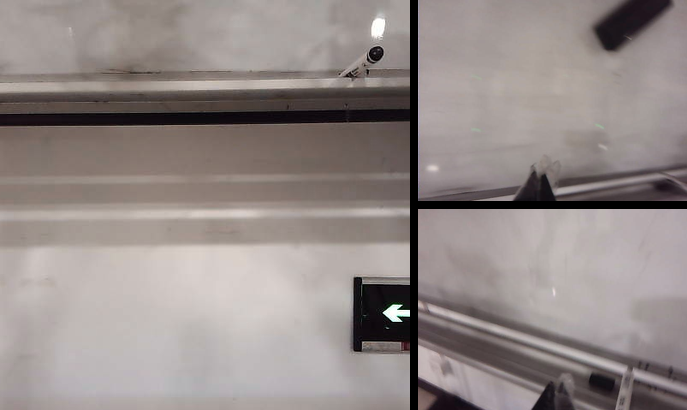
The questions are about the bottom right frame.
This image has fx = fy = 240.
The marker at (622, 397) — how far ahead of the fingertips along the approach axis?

Roughly 13.1 cm.

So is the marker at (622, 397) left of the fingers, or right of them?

Right.

